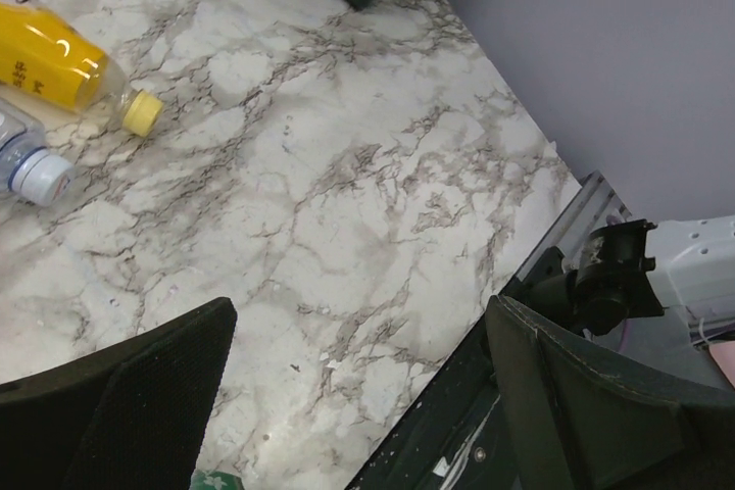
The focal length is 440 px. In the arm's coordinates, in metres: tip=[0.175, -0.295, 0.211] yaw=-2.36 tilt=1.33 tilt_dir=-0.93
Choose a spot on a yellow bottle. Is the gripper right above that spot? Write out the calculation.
Yellow bottle: pixel (11, 40)
Where the gripper would land: (220, 379)
Error right in the picture ≈ -0.160 m
Error up in the picture ≈ 0.182 m
Picture right, in the arm's axes = (cos(yaw), sin(yaw)) = (cos(-2.36), sin(-2.36)) = (-0.710, -0.704)
Picture up, in the arm's axes = (-sin(yaw), cos(yaw)) = (0.704, -0.710)
Move = error right × picture right + error up × picture up = -0.160 × (-0.710, -0.704) + 0.182 × (0.704, -0.710) = (0.242, -0.017) m
Target = tip + move = (0.175, -0.295) + (0.242, -0.017) = (0.417, -0.312) m
Distance to move = √(0.242² + (-0.017)²) = 0.243 m
Lined up (within 0.02 m)? 0.243 ≥ 0.02, so no
